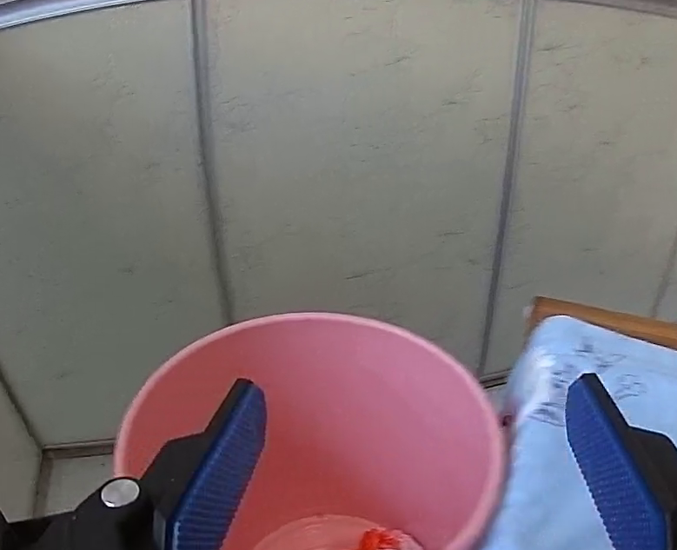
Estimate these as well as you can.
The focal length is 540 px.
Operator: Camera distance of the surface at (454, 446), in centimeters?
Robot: about 33.8 centimeters
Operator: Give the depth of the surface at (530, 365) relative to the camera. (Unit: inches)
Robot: about 13.9 inches
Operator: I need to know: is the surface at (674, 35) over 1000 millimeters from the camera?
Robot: no
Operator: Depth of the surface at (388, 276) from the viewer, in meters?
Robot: about 0.750 meters
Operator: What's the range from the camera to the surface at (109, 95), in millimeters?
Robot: about 536 millimeters
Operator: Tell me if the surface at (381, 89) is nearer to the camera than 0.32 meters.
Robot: no
